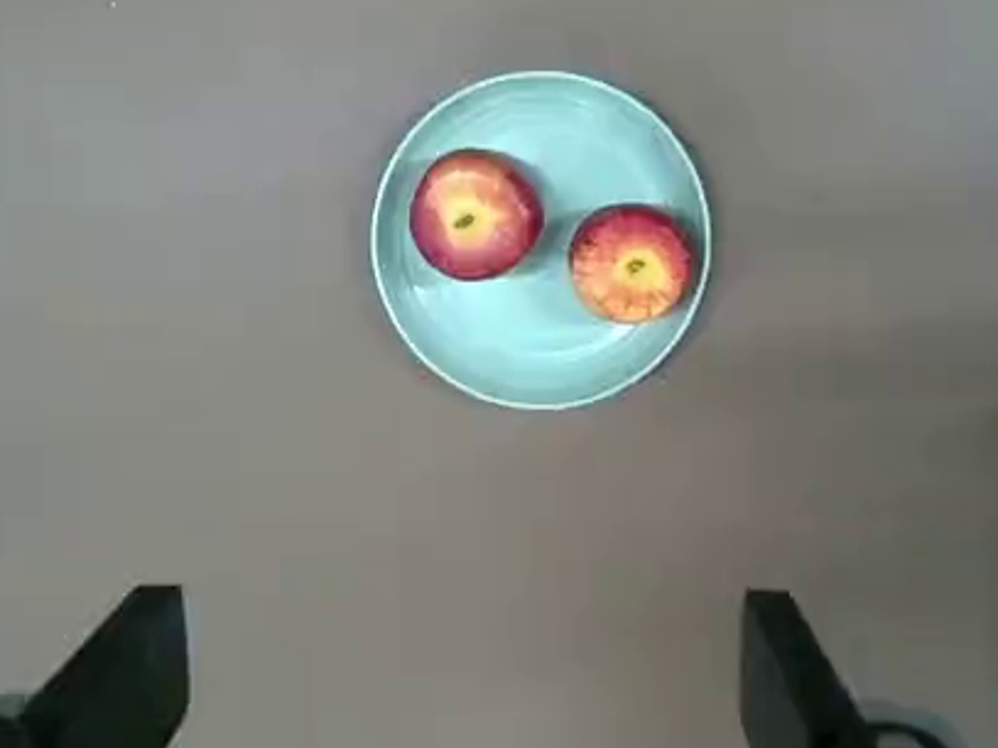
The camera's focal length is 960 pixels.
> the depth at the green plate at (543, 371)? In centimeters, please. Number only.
58.2
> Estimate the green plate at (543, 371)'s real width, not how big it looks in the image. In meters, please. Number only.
0.202
